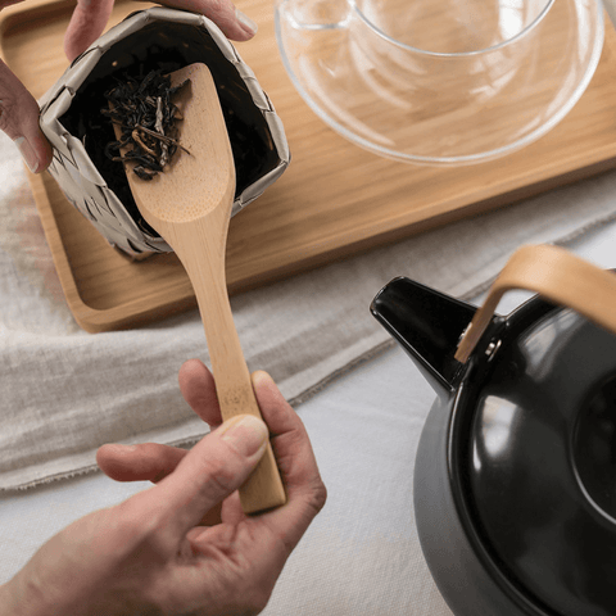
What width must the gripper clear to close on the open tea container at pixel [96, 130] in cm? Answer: 9 cm.
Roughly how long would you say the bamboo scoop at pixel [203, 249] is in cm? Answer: 18 cm.
